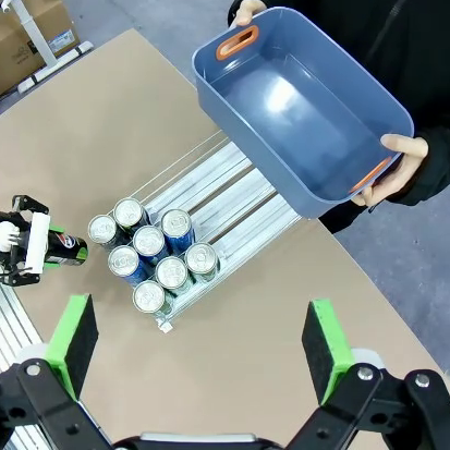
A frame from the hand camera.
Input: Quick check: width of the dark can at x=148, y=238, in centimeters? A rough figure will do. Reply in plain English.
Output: In reality, the dark can at x=148, y=238 is 5 cm wide.
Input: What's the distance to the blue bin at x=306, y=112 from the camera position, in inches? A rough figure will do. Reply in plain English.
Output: In camera coordinates, the blue bin at x=306, y=112 has a depth of 23 in.
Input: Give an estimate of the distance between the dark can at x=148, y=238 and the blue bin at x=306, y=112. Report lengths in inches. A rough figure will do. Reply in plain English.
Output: The dark can at x=148, y=238 and the blue bin at x=306, y=112 sit about 13 in from each other.
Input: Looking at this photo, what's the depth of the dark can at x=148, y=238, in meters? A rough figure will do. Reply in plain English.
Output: From the lens, the dark can at x=148, y=238 is about 0.64 m away.
